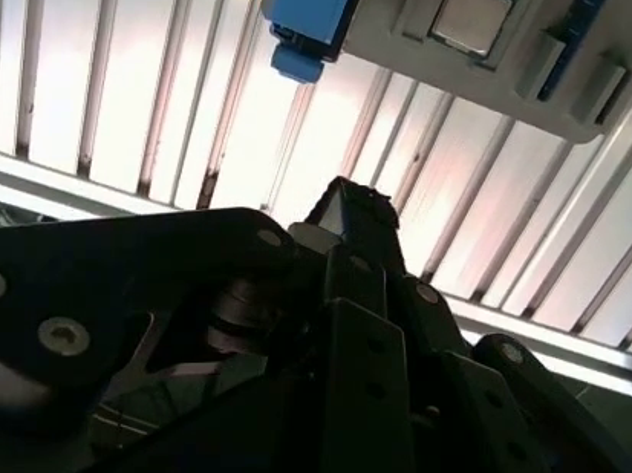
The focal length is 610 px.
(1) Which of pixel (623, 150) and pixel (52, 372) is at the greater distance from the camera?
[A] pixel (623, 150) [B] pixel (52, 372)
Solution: [A]
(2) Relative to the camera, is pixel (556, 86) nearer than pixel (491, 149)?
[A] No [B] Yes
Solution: [B]
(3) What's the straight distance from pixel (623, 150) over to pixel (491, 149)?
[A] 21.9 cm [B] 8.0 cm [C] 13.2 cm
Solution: [B]
